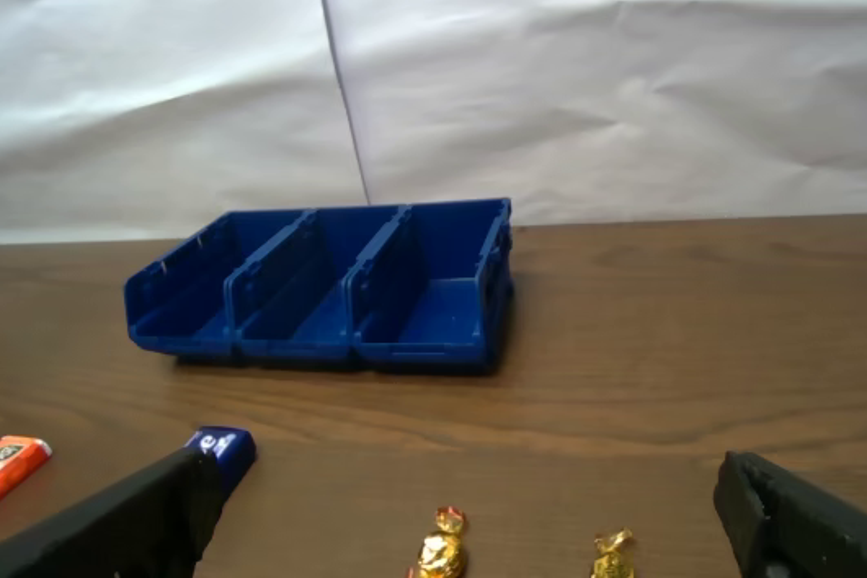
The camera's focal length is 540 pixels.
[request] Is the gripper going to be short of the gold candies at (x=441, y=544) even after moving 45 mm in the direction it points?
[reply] Yes
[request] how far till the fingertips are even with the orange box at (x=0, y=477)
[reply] About 16.8 cm.
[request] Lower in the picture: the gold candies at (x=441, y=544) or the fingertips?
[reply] The gold candies at (x=441, y=544).
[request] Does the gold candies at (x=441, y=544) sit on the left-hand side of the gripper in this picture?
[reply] Yes
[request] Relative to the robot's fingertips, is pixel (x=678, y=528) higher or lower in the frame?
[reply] Lower.
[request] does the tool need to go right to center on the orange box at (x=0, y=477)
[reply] No
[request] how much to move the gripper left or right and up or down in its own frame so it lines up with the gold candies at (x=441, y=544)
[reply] Left by 1.8 cm, then down by 16.1 cm.
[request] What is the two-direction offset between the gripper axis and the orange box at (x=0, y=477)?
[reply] Left by 31.2 cm, then down by 19.9 cm.
